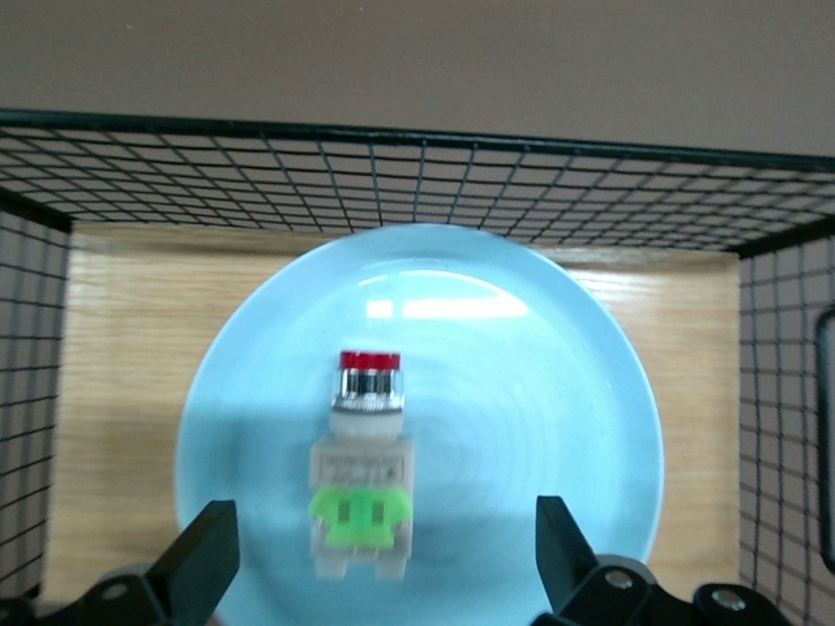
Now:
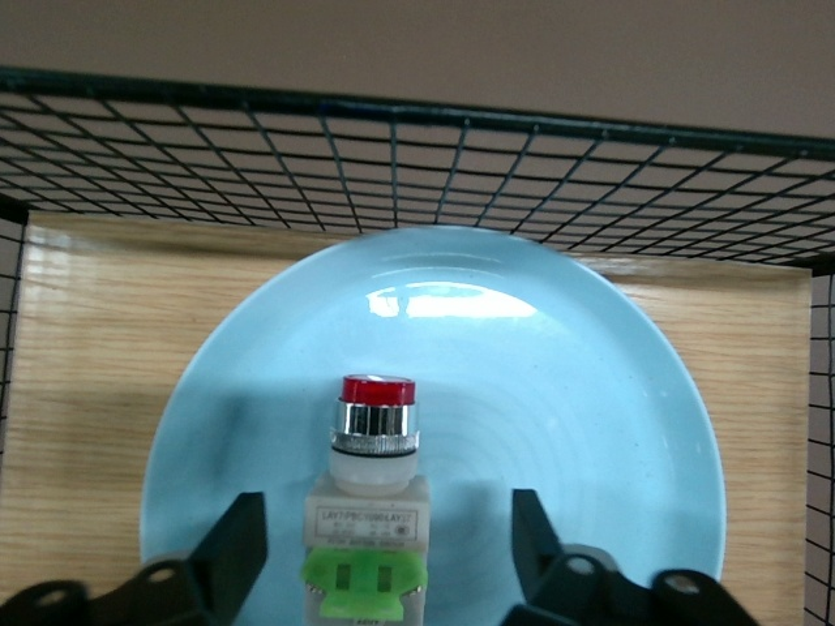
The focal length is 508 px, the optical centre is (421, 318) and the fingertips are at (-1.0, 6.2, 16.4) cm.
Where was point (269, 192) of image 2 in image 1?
[276, 199]
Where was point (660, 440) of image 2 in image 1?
[611, 403]
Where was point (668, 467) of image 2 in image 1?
[618, 425]
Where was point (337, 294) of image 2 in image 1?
[333, 283]
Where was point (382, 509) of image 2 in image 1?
[374, 456]
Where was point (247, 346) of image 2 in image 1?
[258, 329]
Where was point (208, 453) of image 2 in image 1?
[229, 419]
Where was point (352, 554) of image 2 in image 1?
[351, 493]
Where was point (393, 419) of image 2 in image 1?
[382, 384]
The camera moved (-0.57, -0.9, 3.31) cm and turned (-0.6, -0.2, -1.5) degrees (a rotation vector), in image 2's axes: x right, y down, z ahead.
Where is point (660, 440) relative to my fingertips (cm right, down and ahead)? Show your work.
Same point in image 1: (611, 403)
Lens distortion: small
Corrected for the turn = (611, 403) rotated by (0.6, 0.2, 1.5) degrees = (610, 403)
Disparity in x = 610 - 660 = -50 px
Pixels from centre = 610 - 421 = 189 px
Depth = (focal length · move right - pixels from centre · move ahead) / disparity = (508 · (-0.57) - 189 · 3.31) / (-50) = (-289.56 - 625.59) / (-50) = -915.15 / (-50) = 18.3 cm
Right of the camera = (x - centre x) · depth / focal length = (660 - 421) · 18.3 / 508 = 8.6 cm
Down from the camera = (y - centre y) · depth / focal length = (440 - 318) · 18.3 / 508 = 4.4 cm
Offset = (right, down, depth) - fingertips = (8.6, 4.4, 18.3) - (-1.0, 6.2, 16.4) = (9.6, -1.8, 1.9) cm
Would the fingertips close on that exact spot? no
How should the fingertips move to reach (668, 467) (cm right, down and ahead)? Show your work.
Same point in image 1: (618, 425)
Lens distortion: small
Corrected for the turn = (618, 425) rotated by (0.6, 0.2, 1.5) degrees = (617, 425)
Disparity in x = 617 - 668 = -51 px
Pixels from centre = 617 - 421 = 196 px
Depth = (focal length · move right - pixels from centre · move ahead) / disparity = (508 · (-0.57) - 196 · 3.31) / (-51) = (-289.56 - 648.76) / (-51) = -938.32 / (-51) = 18.4 cm
Right of the camera ≈ 9.1 cm
Down from the camera ≈ 5.5 cm
Offset = (right, down, depth) - fingertips = (9.1, 5.5, 18.4) - (-1.0, 6.2, 16.4) = (10.1, -0.7, 2.0) cm
Would the fingertips close on that exact spot? no
